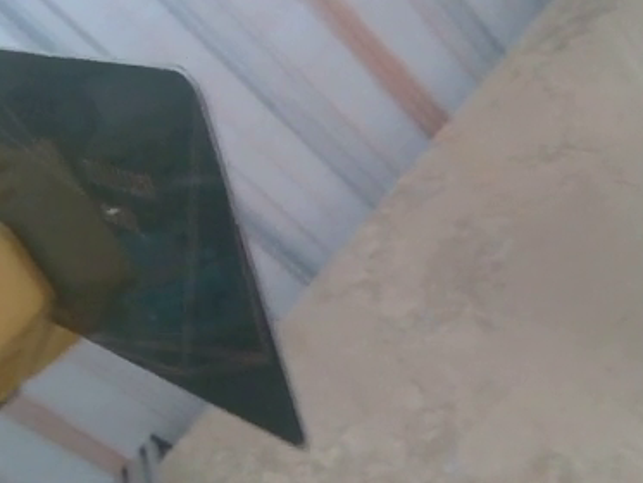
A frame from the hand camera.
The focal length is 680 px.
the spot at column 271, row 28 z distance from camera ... 70.9 centimetres.
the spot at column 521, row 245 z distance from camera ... 48.8 centimetres.
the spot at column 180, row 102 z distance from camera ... 6.8 centimetres.
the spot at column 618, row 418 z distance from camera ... 33.4 centimetres.
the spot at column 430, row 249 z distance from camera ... 57.8 centimetres.
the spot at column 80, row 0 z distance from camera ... 64.8 centimetres.
